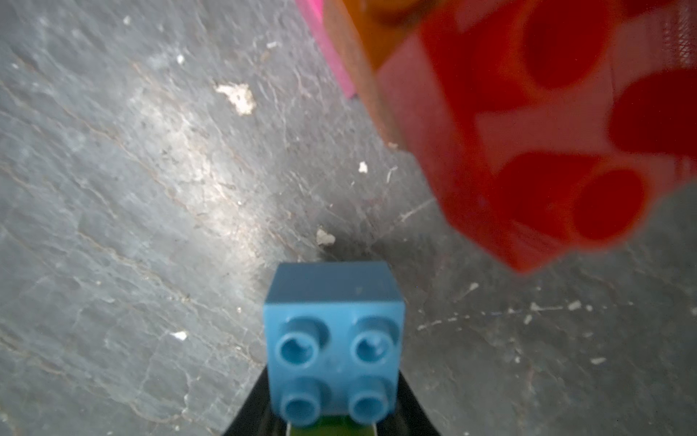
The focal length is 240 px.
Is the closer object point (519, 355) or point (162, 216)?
point (162, 216)

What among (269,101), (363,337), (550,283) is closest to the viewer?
(363,337)

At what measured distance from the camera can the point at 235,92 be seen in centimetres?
7.6

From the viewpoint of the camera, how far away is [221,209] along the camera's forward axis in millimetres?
86

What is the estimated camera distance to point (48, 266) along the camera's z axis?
9.0 centimetres

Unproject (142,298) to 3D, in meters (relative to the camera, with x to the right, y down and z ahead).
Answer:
(-0.075, 0.029, 0.095)

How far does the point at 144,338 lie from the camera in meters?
0.101

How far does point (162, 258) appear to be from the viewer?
91 millimetres

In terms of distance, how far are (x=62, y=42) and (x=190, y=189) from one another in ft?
0.163

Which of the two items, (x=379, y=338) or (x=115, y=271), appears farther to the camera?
(x=115, y=271)

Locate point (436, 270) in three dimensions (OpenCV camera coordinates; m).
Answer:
(0.040, 0.019, 0.098)

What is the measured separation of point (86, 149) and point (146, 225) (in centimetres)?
2.8

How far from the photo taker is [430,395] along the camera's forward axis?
0.118m

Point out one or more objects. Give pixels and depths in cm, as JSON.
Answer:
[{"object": "blue brick", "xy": [333, 314], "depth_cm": 5.8}]

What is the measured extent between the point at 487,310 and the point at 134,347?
15.0cm

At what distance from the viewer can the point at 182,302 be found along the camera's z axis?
9.7cm

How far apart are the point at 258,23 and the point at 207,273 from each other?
8.0 cm

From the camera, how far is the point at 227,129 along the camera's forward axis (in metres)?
0.079
